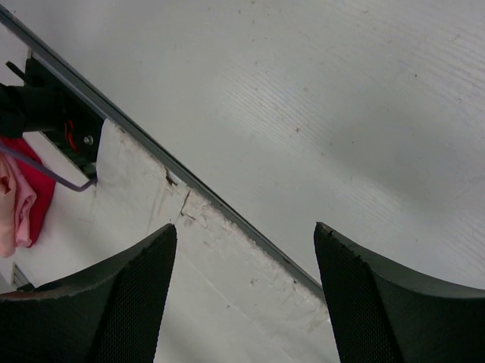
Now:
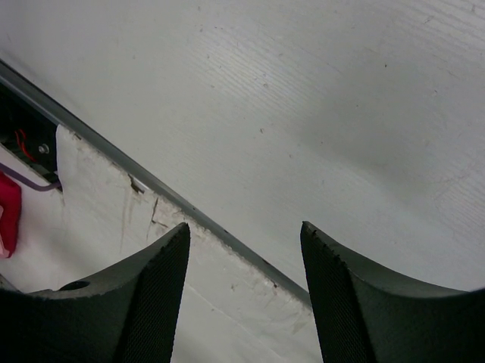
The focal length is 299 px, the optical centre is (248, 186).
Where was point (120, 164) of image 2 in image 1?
[158, 158]
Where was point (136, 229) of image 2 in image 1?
[163, 221]
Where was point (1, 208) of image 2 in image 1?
[35, 195]
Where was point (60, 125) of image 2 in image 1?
[107, 119]
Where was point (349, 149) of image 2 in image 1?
[378, 149]
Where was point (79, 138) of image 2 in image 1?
[123, 132]
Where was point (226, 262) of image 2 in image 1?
[248, 255]
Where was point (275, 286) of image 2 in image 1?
[295, 282]
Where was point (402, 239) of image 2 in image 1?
[422, 236]
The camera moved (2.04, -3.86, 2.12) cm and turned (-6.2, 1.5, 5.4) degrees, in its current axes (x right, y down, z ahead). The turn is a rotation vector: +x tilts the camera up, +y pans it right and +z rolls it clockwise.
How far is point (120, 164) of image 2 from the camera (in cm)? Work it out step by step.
In image 1: (158, 158)
Lens distortion: small
Corrected for the turn = (158, 158) rotated by (6.2, -1.5, -5.4) degrees = (144, 134)
Shift in y = 134 - 164 = -30 px
Pixels from centre = 134 - 186 = -52 px
Depth = (focal length * move down - pixels from centre * move ahead) / shift = (299 * (-3.86) - (-52) * 2.12) / (-30) = (-1154.14 - (-110.24)) / (-30) = -1043.9 / (-30) = 34.8 cm
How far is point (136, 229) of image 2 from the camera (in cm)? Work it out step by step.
In image 1: (163, 221)
Lens distortion: small
Corrected for the turn = (163, 221) rotated by (6.2, -1.5, -5.4) degrees = (157, 197)
Shift in y = 197 - 229 = -32 px
Pixels from centre = 197 - 186 = 11 px
Depth = (focal length * move down - pixels from centre * move ahead) / shift = (299 * (-3.86) - 11 * 2.12) / (-32) = (-1154.14 - 23.32) / (-32) = -1177.46 / (-32) = 36.8 cm
